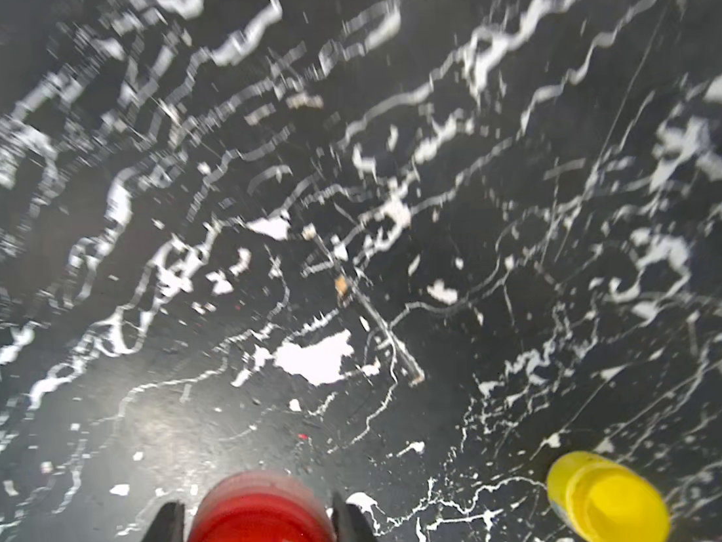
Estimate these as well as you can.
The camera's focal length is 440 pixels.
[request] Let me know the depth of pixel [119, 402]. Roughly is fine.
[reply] It's 0.24 m away.
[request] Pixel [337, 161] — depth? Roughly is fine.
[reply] Depth: 0.26 m.
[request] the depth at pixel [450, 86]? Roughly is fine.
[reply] Somewhere near 0.26 m.
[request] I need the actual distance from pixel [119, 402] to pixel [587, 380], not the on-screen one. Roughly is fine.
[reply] Around 0.25 m, point to point.
